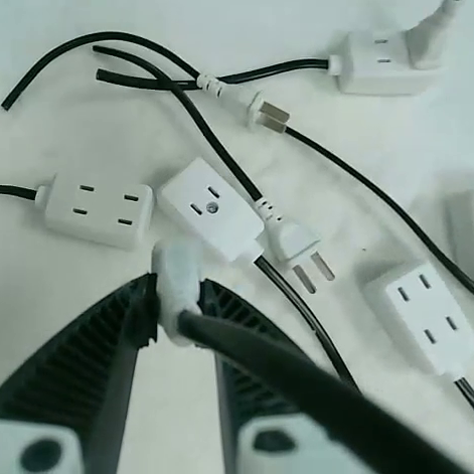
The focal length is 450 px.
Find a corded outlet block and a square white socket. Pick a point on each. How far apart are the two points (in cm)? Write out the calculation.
Corded outlet block: at (91, 204), depth ≈ 22.4 cm
Square white socket: at (207, 208), depth ≈ 21.7 cm
Difference across the image ≈ 5.7 cm
Depth difference = 22.4 - 21.7 = 0.7 cm
Total distance = √(difference across the image² + depth difference²) = √(5.7² + 0.7²) = 5.7 cm
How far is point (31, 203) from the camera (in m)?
0.230
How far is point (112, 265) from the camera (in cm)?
22.4
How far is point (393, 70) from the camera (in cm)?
24.6
